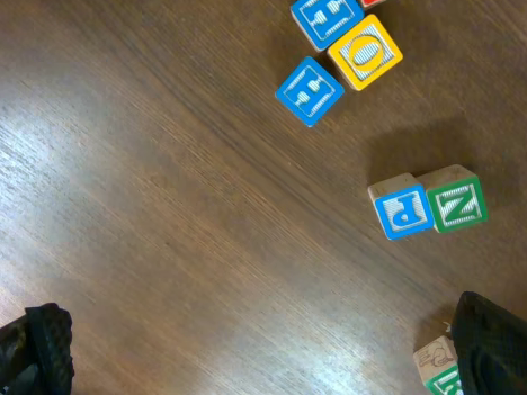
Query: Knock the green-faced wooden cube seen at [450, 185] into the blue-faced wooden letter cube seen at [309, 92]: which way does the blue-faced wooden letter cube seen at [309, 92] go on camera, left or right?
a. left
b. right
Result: a.
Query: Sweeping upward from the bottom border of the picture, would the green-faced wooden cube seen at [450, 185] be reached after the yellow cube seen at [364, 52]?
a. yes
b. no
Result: b.
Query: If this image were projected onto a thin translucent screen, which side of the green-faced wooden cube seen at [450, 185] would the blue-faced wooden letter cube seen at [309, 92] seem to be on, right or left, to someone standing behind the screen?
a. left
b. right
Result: b.
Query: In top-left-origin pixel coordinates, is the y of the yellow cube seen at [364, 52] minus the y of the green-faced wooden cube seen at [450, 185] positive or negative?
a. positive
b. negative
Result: b.
